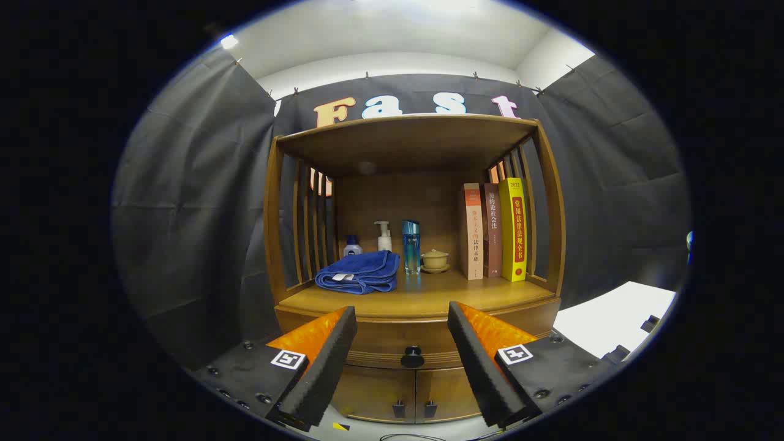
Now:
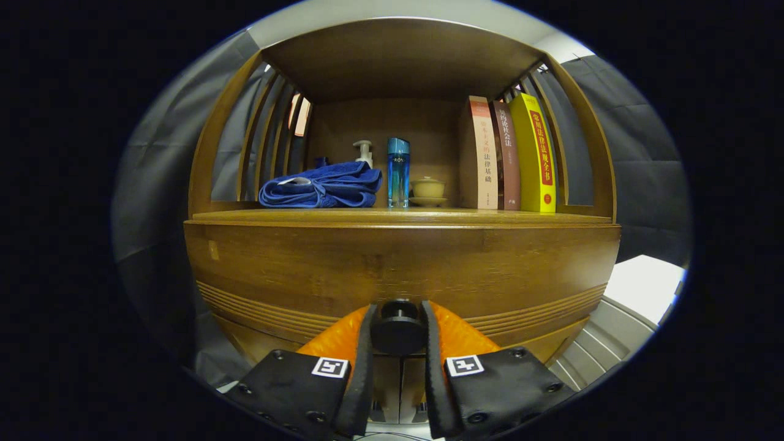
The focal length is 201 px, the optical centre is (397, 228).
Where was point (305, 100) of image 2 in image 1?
[327, 179]
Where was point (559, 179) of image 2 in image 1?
[529, 254]
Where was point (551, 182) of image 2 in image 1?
[522, 259]
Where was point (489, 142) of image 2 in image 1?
[478, 229]
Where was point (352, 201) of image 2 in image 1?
[383, 288]
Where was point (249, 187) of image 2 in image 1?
[303, 266]
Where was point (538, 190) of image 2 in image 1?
[512, 267]
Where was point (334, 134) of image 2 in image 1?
[356, 210]
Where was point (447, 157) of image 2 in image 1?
[449, 227]
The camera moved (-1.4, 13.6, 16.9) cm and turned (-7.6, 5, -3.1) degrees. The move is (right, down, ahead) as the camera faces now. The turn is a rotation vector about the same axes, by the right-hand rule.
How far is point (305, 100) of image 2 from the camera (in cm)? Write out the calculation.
Same point in image 1: (327, 179)
Lens distortion: too large to triangulate
Depth by eye ≈ 41.2 cm
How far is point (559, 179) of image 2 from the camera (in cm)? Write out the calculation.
Same point in image 1: (529, 254)
Lens distortion: too large to triangulate
Depth by eye ≈ 25.4 cm
